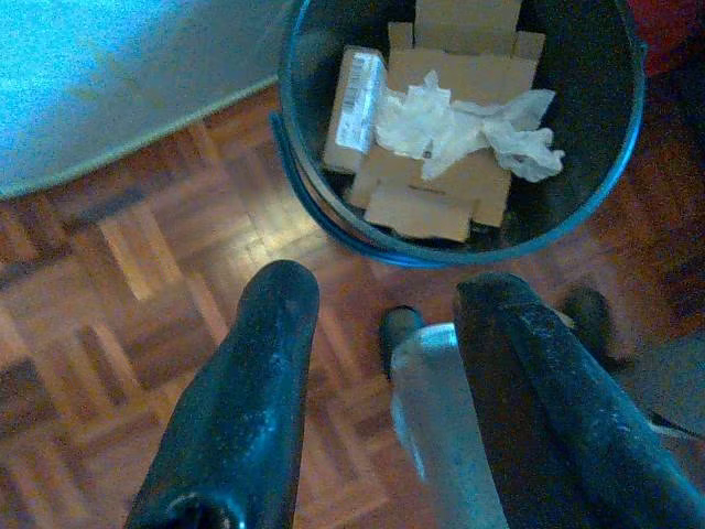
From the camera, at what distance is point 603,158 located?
37.6 cm

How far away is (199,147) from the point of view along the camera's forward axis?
651 mm

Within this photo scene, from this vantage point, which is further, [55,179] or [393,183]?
[55,179]

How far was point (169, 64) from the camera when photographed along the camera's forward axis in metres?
0.452

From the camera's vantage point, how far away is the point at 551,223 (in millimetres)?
415

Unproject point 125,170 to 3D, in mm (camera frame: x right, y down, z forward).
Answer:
(-350, -143, 655)

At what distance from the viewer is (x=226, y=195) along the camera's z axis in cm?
65.8

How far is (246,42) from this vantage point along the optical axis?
0.475 m

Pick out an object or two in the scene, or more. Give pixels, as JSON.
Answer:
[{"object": "bin", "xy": [329, 208]}]

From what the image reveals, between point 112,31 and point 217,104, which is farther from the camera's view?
point 217,104

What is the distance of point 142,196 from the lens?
66.0 centimetres

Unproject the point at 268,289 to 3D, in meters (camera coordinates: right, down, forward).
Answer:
(-0.017, 0.004, 0.084)

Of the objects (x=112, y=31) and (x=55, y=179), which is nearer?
(x=112, y=31)

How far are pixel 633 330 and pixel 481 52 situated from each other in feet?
1.471

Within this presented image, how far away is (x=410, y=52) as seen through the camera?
475 mm

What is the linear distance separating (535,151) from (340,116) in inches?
7.90

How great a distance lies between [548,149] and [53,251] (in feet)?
2.302

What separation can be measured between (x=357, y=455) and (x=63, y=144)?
0.563 m
